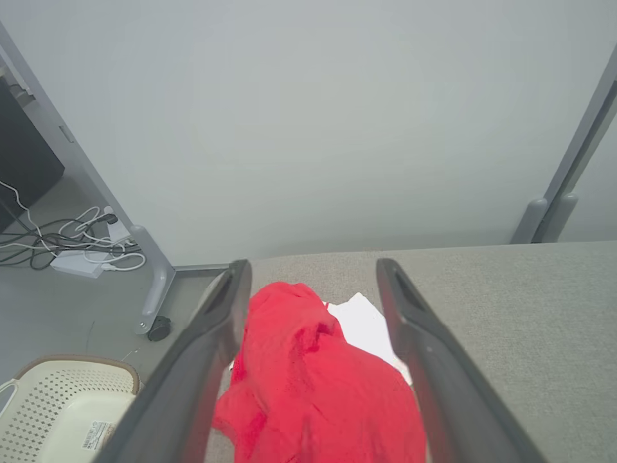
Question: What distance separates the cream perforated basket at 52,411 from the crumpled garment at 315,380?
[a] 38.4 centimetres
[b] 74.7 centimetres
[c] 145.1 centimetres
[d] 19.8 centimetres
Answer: [b]

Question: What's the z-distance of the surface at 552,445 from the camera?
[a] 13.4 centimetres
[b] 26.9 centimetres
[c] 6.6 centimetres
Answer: [b]

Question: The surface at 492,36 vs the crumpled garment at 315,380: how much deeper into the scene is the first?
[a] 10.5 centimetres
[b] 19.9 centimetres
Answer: [b]

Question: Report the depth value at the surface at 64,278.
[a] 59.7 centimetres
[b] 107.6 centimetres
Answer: [b]

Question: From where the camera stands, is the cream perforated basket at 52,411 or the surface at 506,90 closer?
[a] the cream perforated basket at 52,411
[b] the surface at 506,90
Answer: [b]

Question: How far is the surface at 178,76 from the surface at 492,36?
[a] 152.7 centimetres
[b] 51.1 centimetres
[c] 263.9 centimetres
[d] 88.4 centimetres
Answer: [b]

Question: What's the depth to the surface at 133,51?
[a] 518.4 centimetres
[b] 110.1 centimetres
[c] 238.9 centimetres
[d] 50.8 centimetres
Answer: [d]

